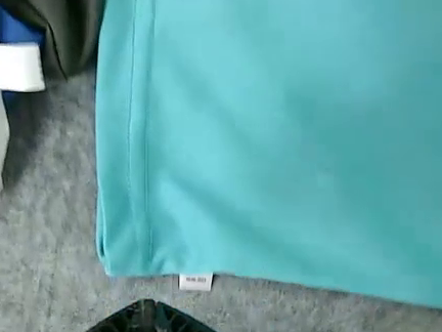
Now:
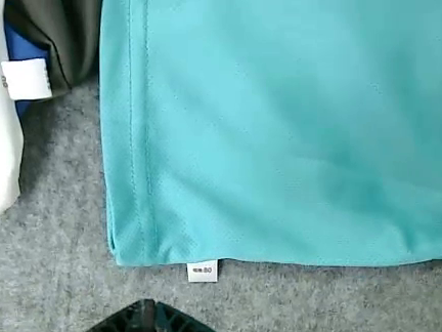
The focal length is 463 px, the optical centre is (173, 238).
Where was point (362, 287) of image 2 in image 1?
[364, 309]
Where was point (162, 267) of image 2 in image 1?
[154, 276]
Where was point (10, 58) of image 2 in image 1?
out of view
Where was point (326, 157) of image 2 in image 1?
[340, 171]
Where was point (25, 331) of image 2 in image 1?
[1, 330]
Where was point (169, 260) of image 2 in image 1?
[163, 270]
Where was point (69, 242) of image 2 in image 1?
[54, 241]
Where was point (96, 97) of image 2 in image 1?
[94, 88]
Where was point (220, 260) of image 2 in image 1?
[216, 274]
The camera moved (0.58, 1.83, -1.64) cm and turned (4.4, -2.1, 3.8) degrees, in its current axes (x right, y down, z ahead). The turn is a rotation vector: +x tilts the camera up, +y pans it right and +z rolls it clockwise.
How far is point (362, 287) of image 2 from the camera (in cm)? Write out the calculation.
Match in image 1: (364, 309)
Lens distortion: small
With the camera's turn undone = (364, 309) rotated by (-4.4, 2.1, -3.8) degrees = (393, 333)
Parallax in y = 333 − 287 = 46 px
Pixels from centre = 333 − 238 = 95 px
Depth = (focal length × move down − pixels from centre × move ahead) / parallax = (463 × 1.83 − 95 × (-1.64)) / 46 = (847.29 − (-155.8)) / 46 = 1003.09 / 46 = 21.8 cm
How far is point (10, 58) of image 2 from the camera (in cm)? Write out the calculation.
Match in image 1: out of view, so can't triangulate
Depth by eye ≈ 17.4 cm
